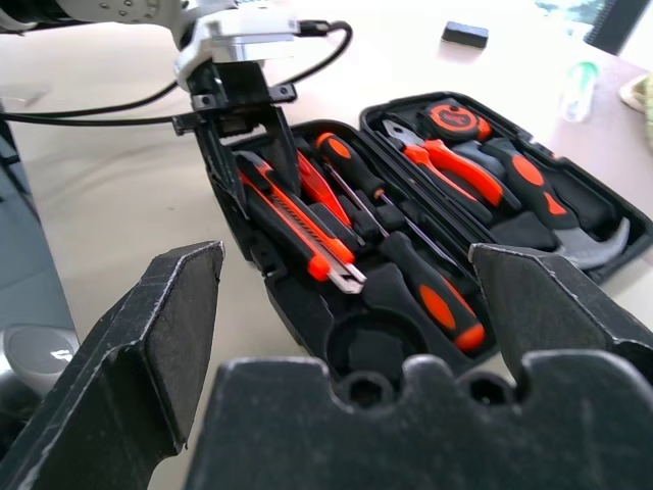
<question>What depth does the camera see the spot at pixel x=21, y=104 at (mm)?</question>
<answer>391 mm</answer>
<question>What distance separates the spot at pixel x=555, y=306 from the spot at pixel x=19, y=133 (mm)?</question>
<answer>446 mm</answer>
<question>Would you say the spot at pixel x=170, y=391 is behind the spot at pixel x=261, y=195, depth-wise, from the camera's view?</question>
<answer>no</answer>
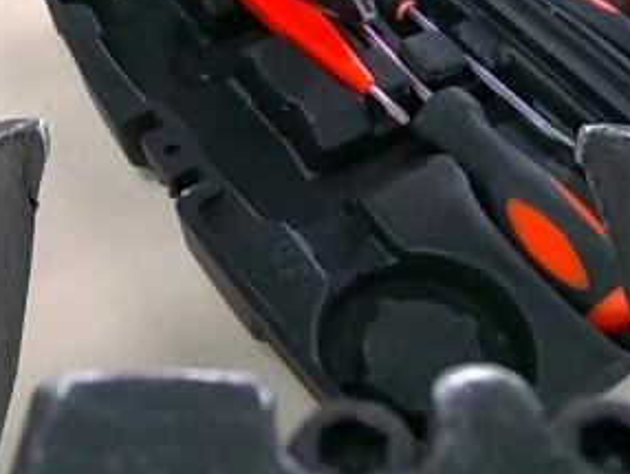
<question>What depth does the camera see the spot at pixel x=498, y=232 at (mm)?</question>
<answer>256 mm</answer>
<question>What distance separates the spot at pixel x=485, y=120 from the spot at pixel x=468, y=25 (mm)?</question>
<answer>38 mm</answer>
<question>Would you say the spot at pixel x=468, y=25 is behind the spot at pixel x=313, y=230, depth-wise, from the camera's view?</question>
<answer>yes</answer>
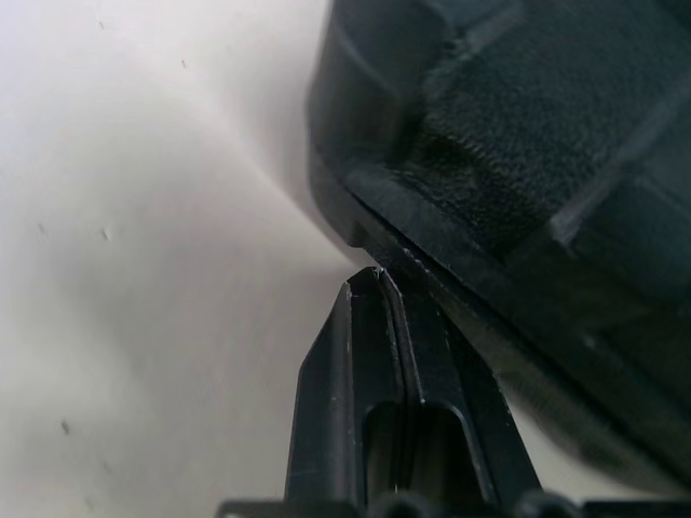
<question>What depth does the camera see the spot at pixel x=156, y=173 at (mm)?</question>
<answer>103 mm</answer>
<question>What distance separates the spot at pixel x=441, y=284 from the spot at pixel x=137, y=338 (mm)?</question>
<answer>66 mm</answer>
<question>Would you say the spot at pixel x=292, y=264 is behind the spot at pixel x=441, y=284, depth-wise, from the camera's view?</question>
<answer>yes</answer>
